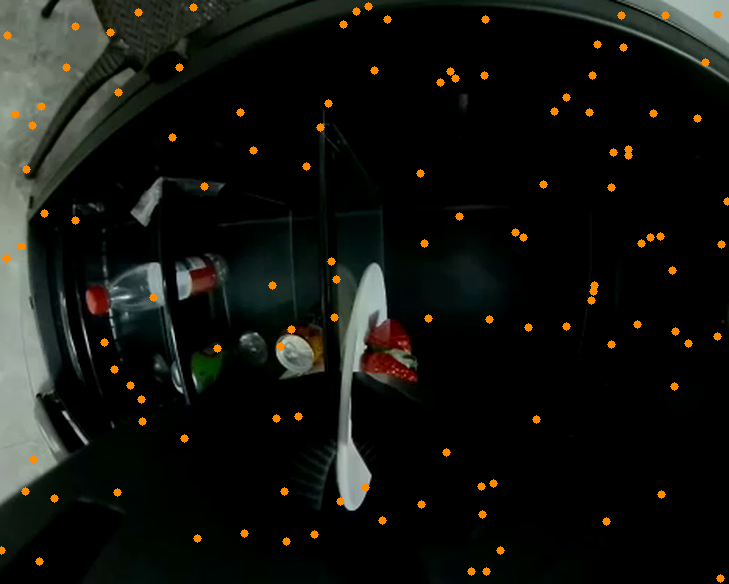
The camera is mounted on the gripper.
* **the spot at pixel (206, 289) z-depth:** 33 centimetres.
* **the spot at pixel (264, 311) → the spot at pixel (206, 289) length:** 11 centimetres.
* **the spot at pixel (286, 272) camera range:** 37 centimetres.
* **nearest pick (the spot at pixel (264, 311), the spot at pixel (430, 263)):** The spot at pixel (430, 263).
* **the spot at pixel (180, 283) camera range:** 29 centimetres.
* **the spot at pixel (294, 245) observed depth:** 36 centimetres.
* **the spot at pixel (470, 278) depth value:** 33 centimetres.
